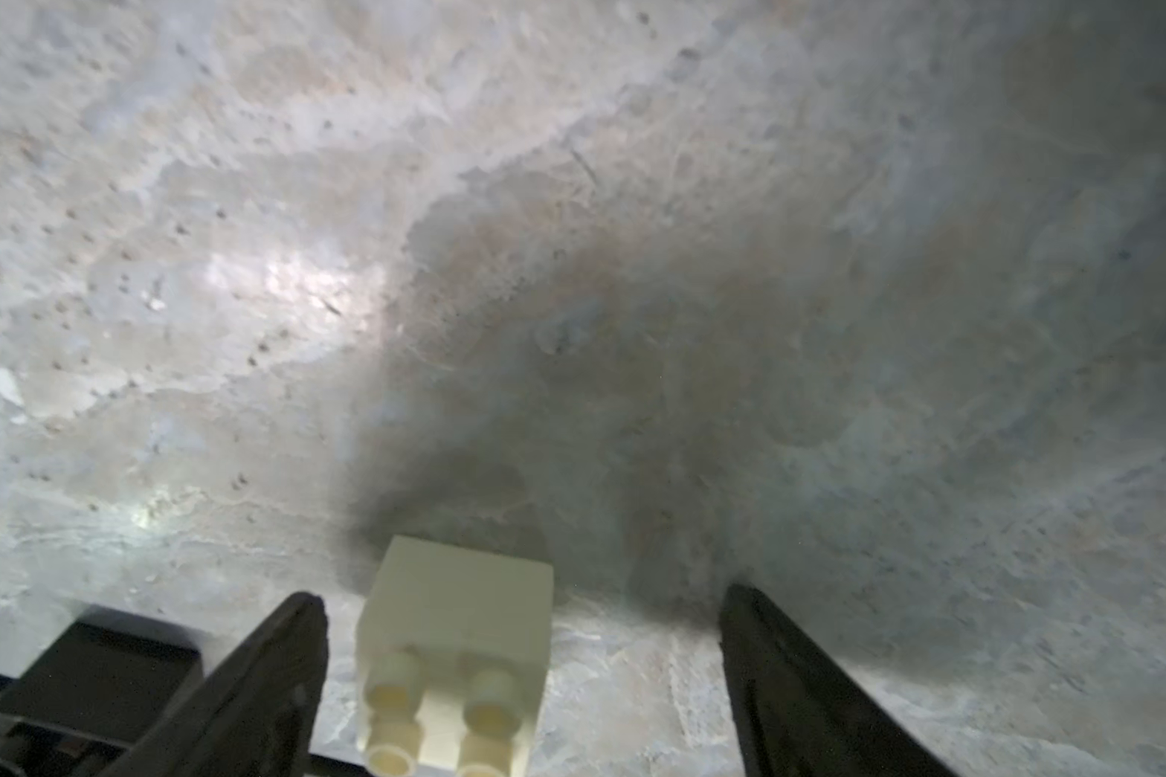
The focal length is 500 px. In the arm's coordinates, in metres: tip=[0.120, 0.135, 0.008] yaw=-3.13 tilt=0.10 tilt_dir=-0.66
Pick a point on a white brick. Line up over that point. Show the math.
White brick: pixel (456, 656)
Spot straight below the gripper: (518, 617)
Offset right in the image: about -0.009 m
Offset up in the image: about 0.008 m, ignoring height (the point only appears below the landing spot because of the viewpoint)
Image right, in the arm's axes = (cos(yaw), sin(yaw)) = (cos(-3.13), sin(-3.13)) = (-1.000, -0.012)
Image up, in the arm's axes = (-sin(yaw), cos(yaw)) = (0.012, -1.000)
Move = offset right * image right + offset up * image up = -0.009 * (-1.000, -0.012) + 0.008 * (0.012, -1.000) = (0.009, -0.008) m
New position = tip + move = (0.120, 0.135) + (0.009, -0.008) = (0.129, 0.127) m
Distance to move = sqrt(0.009^2 + (-0.008)^2) = 0.012 m
Lined up already (within 0.02 m)? 0.012 < 0.02, so yes
